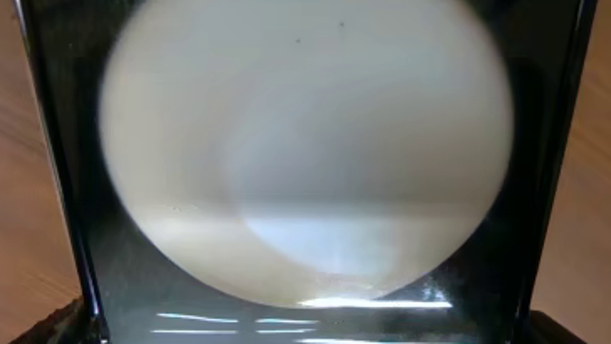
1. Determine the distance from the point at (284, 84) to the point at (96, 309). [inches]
2.0
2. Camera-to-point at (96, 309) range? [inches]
3.7
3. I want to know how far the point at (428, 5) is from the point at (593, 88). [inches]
10.8
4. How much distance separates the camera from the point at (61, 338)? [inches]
3.2
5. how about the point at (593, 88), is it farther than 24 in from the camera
no
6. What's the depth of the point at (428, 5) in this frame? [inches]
2.9
